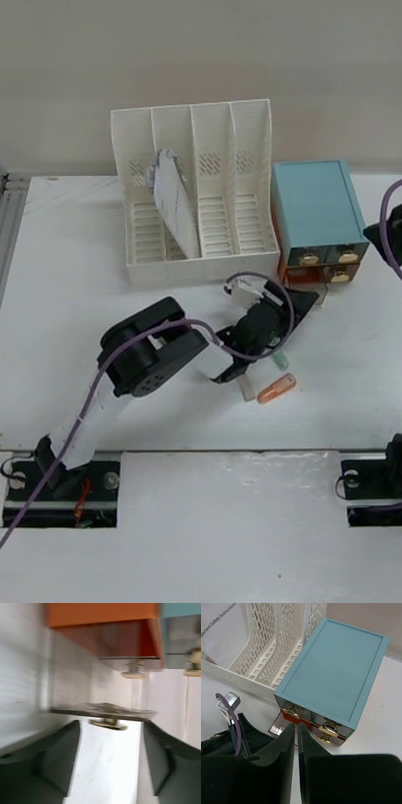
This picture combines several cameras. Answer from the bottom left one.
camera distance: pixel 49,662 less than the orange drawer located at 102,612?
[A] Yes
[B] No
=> B
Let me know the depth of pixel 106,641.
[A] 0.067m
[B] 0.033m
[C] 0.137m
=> C
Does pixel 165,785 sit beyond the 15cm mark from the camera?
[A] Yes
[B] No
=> B
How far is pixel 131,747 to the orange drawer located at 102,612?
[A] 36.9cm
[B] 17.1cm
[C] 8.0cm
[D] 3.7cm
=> A
